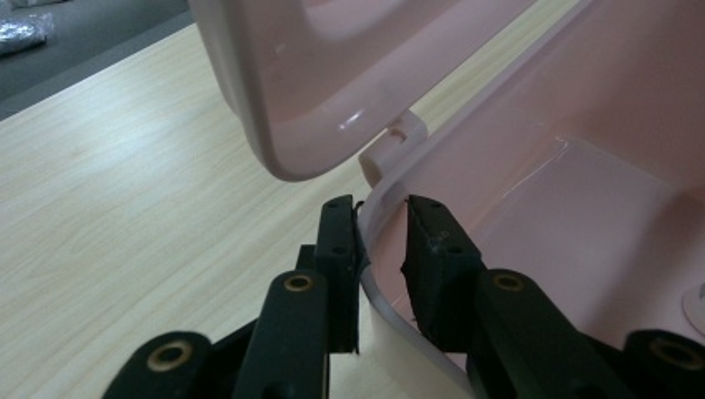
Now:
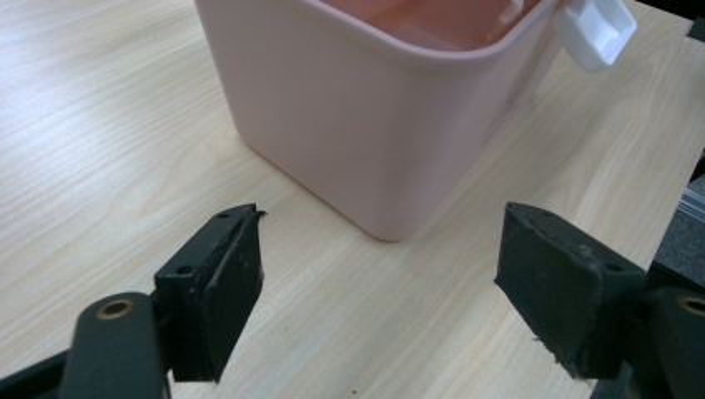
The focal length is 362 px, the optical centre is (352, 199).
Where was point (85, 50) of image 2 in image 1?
[174, 185]
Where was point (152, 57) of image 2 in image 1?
[251, 195]
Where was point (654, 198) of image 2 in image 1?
out of view
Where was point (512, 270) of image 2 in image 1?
on the gripper
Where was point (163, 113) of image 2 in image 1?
hidden
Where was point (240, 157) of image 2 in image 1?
[384, 384]
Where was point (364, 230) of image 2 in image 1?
out of view
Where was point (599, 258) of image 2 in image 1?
on the gripper
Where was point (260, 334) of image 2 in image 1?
out of view
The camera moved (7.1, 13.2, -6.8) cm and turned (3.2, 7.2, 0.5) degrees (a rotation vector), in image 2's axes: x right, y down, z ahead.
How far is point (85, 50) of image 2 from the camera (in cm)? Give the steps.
Match in image 1: (174, 185)
Lens distortion: small
Without the rotation = (174, 185) rotated by (-3.2, -7.2, -0.5) degrees = (114, 207)
Shift in y = 207 - 50 = 157 px
Pixels from centre = 207 - 199 = 8 px
Depth = (focal length * move down - pixels from centre * move ahead) / shift = (362 * 13.2 - 8 * (-6.8)) / 157 = (4778.4 - (-54.4)) / 157 = 4832.8 / 157 = 30.8 cm
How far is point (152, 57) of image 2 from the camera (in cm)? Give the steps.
Match in image 1: (251, 195)
Lens distortion: small
Without the rotation = (251, 195) rotated by (-3.2, -7.2, -0.5) degrees = (200, 217)
Shift in y = 217 - 57 = 160 px
Pixels from centre = 217 - 199 = 18 px
Depth = (focal length * move down - pixels from centre * move ahead) / shift = (362 * 13.2 - 18 * (-6.8)) / 160 = (4778.4 - (-122.4)) / 160 = 4900.8 / 160 = 30.6 cm
